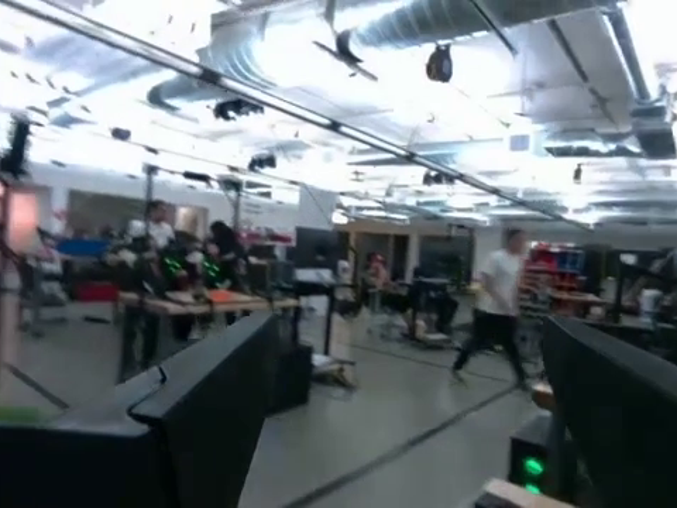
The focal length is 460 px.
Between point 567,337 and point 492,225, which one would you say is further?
point 492,225

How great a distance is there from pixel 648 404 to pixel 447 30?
284.1cm

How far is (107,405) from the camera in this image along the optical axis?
65mm

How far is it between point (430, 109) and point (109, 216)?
3.648 m

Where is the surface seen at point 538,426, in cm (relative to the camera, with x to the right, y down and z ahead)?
(101.3, 87.8, 222.4)

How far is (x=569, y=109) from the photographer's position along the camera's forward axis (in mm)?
4090

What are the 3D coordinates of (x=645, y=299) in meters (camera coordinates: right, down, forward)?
(2.112, 0.316, 2.958)

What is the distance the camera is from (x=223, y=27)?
3.286 metres

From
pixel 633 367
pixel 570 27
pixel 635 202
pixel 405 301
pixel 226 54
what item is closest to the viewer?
pixel 633 367

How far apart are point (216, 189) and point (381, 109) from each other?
2.077m

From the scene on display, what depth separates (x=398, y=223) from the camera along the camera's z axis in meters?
5.796

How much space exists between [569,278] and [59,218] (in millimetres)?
5664

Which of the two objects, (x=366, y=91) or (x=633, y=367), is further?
(x=366, y=91)

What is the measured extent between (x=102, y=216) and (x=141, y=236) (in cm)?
114.9

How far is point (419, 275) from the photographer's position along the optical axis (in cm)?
572.4

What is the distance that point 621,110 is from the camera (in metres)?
3.939

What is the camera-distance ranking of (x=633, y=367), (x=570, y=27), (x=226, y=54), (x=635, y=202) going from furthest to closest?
(x=635, y=202) → (x=226, y=54) → (x=570, y=27) → (x=633, y=367)

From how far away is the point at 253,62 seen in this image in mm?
3419

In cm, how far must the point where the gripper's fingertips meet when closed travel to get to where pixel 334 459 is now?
310.2

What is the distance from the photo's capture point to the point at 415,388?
444.5 cm

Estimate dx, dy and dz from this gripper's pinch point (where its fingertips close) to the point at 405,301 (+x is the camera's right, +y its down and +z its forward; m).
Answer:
(0.886, 0.614, 5.976)

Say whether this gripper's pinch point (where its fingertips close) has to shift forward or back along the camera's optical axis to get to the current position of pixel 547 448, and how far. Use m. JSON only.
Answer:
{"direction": "forward", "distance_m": 1.757}

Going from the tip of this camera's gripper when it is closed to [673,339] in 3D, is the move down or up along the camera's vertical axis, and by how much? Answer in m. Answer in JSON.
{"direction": "down", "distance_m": 0.452}

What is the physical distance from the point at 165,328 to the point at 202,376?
148.72 inches

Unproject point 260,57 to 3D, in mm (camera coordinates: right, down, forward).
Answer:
(-554, -1408, 3327)

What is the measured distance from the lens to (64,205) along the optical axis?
5110 mm

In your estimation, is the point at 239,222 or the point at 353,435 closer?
the point at 353,435
